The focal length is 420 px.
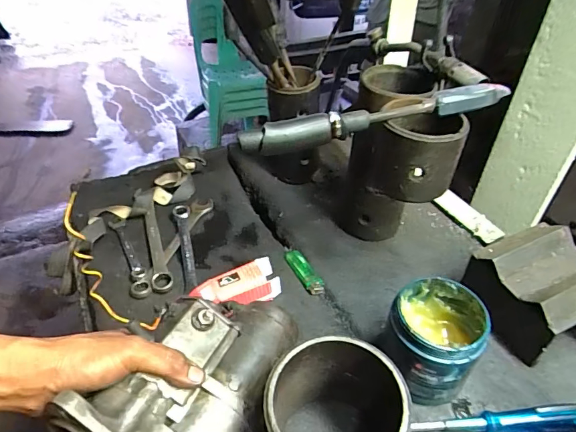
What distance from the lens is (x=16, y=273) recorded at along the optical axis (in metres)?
1.66

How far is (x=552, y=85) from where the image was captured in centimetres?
61.4

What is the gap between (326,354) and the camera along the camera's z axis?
36.2cm

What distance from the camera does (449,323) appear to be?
447 mm

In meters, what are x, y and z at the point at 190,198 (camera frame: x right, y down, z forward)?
(-0.160, -0.029, 0.685)

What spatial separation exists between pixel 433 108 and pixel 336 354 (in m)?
0.26

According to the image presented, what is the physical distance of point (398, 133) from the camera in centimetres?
40.0

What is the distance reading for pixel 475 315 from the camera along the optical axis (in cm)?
41.9

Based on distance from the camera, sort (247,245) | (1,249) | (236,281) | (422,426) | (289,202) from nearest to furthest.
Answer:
1. (422,426)
2. (236,281)
3. (247,245)
4. (289,202)
5. (1,249)

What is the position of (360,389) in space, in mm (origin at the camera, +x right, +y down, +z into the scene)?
(74, 175, 420)

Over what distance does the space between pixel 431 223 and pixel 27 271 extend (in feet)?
5.36

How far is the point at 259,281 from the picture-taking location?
513 millimetres

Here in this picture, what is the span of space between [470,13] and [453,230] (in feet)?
5.38

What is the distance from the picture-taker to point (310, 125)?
38.4cm

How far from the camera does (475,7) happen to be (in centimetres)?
183.4

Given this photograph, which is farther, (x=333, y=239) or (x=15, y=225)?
(x=15, y=225)

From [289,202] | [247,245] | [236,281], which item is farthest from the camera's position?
[289,202]

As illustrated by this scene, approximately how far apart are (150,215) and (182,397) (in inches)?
13.87

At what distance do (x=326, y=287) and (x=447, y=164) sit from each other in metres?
0.23

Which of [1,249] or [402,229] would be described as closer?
[402,229]

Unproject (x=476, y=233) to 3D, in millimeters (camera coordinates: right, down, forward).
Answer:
(273, 25, 601)

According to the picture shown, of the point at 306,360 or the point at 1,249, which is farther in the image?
the point at 1,249

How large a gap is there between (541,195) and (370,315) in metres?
0.39
